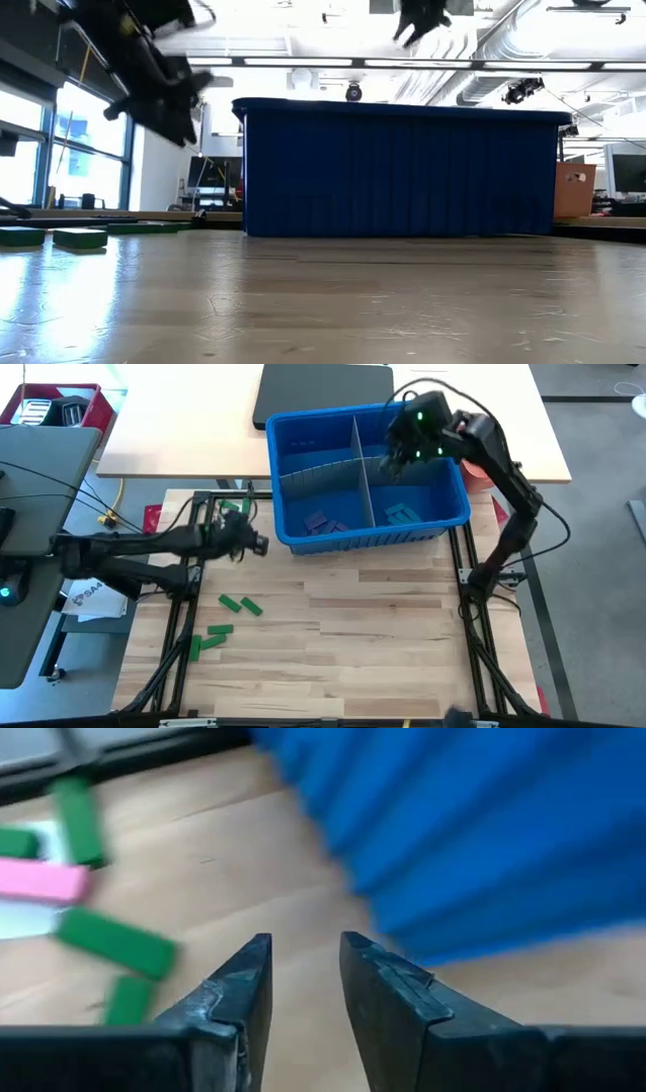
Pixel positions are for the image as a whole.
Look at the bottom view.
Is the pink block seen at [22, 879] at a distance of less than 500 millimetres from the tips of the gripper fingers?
Yes

